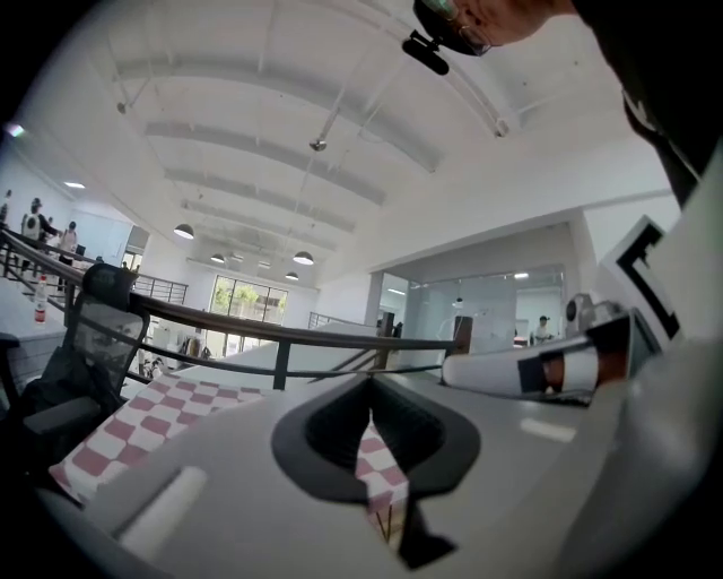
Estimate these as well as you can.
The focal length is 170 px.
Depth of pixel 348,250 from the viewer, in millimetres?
4710 millimetres
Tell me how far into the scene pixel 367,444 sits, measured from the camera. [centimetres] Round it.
42 centimetres
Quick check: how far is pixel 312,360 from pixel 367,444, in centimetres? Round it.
196 centimetres
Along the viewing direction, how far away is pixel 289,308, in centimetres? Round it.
532 centimetres
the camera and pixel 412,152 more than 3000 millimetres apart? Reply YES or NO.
NO
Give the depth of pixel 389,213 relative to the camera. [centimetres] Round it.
322 centimetres
